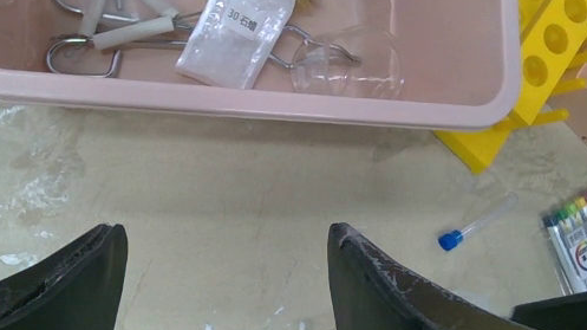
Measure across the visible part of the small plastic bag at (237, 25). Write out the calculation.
Actual span ~ 5.6 cm
Edges: (205, 10), (274, 43)
Apparent span = sqrt((274 - 205)**2 + (43 - 10)**2) = 76 px
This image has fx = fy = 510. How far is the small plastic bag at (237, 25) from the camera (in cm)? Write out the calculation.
Distance from the camera = focal length * actual span / apparent span = 510 * 5.6 / 76 = 37.6 cm
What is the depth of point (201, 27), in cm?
35.2
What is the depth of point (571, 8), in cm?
37.5
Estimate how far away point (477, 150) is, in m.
0.419
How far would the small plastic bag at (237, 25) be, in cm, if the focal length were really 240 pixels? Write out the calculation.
Distance from the camera = focal length * actual span / apparent span = 240 * 5.6 / 76 = 17.7 cm
